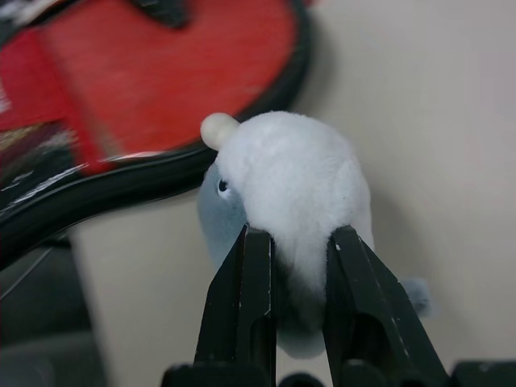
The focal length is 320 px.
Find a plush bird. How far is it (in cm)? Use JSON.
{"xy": [285, 176], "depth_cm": 8.3}
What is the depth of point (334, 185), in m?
0.083
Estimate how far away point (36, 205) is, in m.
0.159
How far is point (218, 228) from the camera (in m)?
0.108
